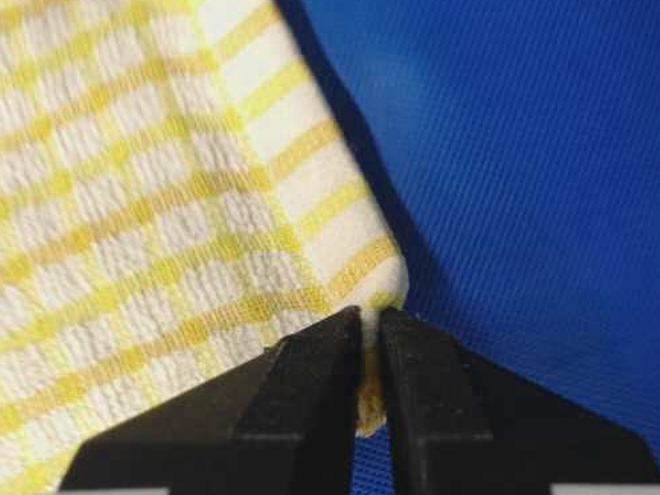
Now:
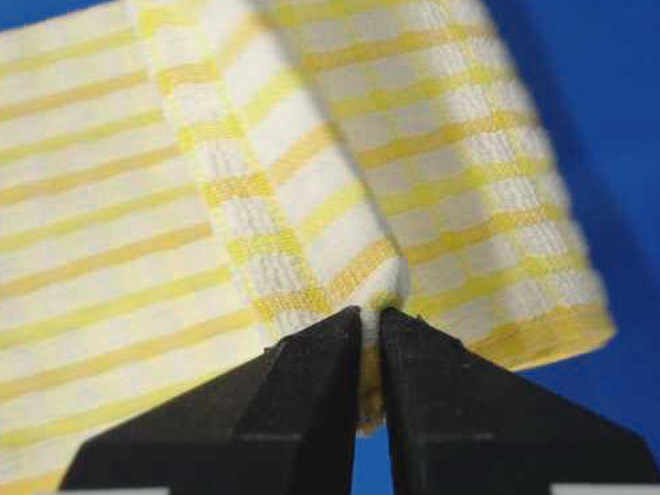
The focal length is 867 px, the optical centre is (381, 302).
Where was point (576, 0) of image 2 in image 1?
out of view
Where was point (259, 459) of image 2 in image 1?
on the gripper
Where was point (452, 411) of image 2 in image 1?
on the gripper
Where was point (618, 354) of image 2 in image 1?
out of view
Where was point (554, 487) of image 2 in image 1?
on the gripper
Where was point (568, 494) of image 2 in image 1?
on the gripper
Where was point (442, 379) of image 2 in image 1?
on the gripper
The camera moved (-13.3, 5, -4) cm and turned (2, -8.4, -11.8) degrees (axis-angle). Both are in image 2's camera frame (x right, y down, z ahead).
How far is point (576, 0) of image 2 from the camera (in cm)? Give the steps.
In image 1: out of view, so can't triangulate
Estimated depth: about 24.3 cm
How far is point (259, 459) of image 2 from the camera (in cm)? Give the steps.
In image 1: it moves with the camera, so can't triangulate
Estimated depth: about 8.0 cm
